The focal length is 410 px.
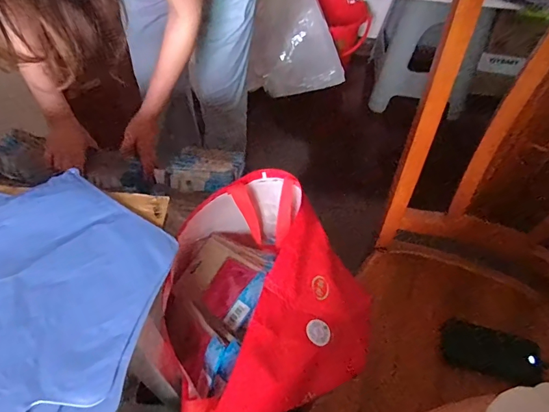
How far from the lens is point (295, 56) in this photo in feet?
5.08

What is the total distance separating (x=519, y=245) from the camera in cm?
76.5

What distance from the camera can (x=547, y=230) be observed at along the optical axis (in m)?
0.73

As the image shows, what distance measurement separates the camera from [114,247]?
1.336 feet

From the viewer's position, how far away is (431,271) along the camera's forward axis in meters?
0.81

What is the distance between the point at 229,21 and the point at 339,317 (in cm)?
67.3

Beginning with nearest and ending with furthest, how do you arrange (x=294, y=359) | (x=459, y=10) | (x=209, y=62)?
(x=459, y=10) → (x=294, y=359) → (x=209, y=62)

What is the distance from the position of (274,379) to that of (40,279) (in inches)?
12.84

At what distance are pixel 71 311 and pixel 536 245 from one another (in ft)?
2.53

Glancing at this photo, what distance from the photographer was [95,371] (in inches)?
13.44

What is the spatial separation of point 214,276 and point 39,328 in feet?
1.14

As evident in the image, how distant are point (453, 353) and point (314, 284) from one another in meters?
0.28

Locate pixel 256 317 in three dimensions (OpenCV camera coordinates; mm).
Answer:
(-24, 154, 565)

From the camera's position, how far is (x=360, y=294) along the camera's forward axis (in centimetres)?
73.0

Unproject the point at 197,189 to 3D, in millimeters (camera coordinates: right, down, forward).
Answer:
(-161, -35, 856)

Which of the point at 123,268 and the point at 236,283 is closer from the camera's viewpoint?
the point at 123,268

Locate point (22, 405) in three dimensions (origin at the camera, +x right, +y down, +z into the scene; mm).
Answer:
(-197, 156, 321)

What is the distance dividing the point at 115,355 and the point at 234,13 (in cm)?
77.7

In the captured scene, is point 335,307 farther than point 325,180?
No

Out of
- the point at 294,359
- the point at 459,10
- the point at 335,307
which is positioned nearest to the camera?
the point at 459,10

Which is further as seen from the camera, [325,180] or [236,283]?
[325,180]

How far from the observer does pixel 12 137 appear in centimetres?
86.8

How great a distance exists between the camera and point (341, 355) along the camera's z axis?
638 mm
